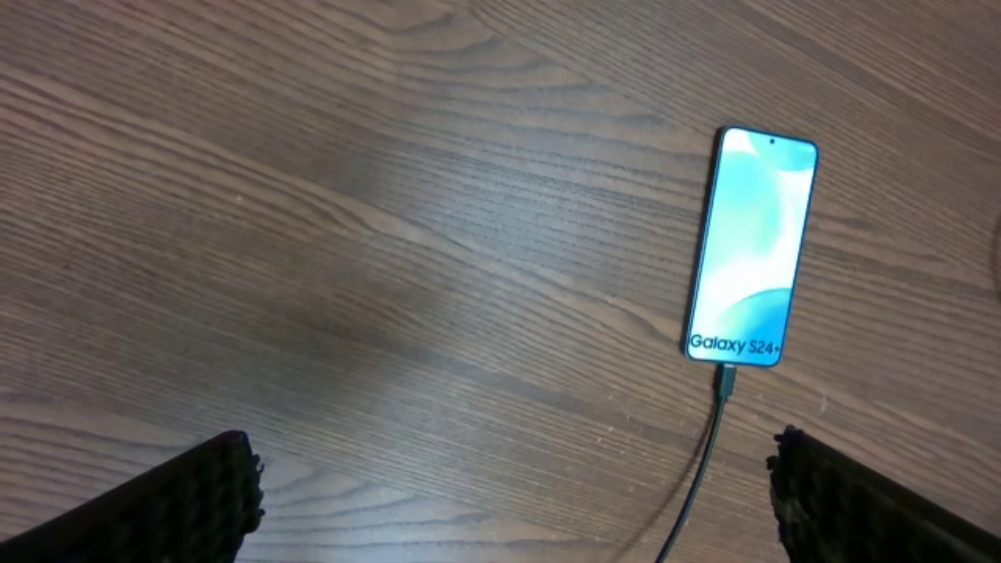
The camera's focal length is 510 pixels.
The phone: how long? 0.156 metres
